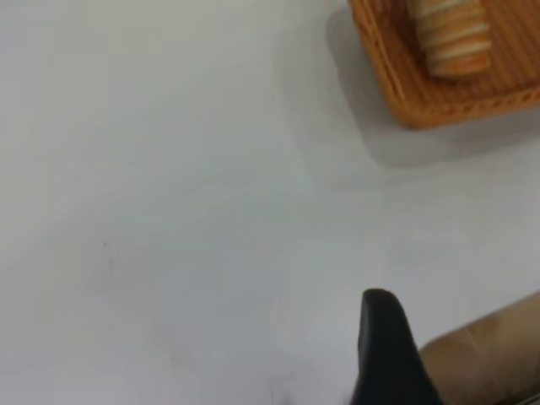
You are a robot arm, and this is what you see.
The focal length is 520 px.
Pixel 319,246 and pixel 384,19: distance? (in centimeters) about 25.4cm
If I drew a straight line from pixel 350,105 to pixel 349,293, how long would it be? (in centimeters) about 19.3cm
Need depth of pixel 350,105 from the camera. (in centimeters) about 53.0cm
